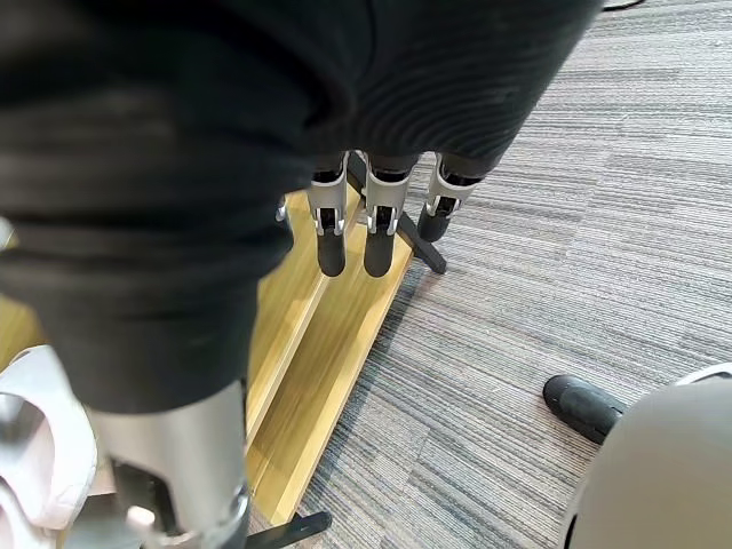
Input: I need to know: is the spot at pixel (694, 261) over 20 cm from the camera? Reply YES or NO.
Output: YES
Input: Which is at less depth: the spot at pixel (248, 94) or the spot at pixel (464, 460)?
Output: The spot at pixel (248, 94) is closest.
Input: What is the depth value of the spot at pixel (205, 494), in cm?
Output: About 6.6 cm.
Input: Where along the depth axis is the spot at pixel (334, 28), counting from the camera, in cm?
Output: That's 4.3 cm.
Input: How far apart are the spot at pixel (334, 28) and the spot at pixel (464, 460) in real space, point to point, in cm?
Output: About 61.3 cm, straight-line.
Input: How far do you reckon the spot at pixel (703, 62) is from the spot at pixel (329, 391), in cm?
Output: approx 79.4 cm
